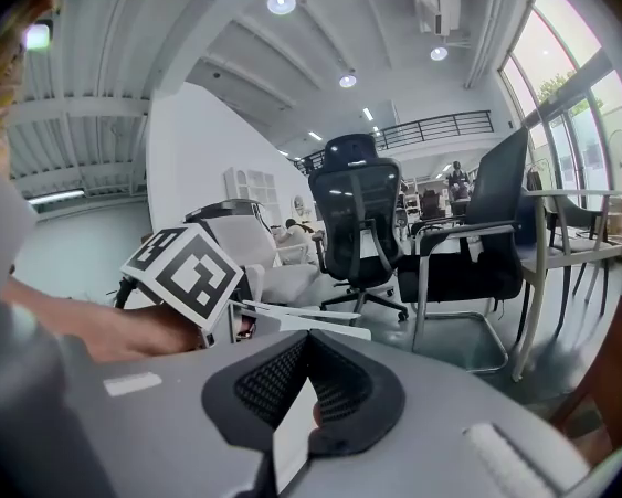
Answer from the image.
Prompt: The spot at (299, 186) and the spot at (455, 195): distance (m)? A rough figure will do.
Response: The spot at (455, 195) lies at a distance from the spot at (299, 186) of about 3.81 m.

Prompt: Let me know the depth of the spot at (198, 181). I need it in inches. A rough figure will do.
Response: The estimated depth of the spot at (198, 181) from the camera is 79 in.

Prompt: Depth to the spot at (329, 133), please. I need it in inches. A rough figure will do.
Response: From where the picture was taken, the spot at (329, 133) is about 227 in away.

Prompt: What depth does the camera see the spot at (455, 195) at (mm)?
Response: The camera sees the spot at (455, 195) at a depth of 2922 mm.

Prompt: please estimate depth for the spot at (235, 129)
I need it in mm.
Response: Relative to the camera, the spot at (235, 129) sits at a depth of 2602 mm.

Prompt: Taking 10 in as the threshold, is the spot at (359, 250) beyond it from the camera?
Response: yes

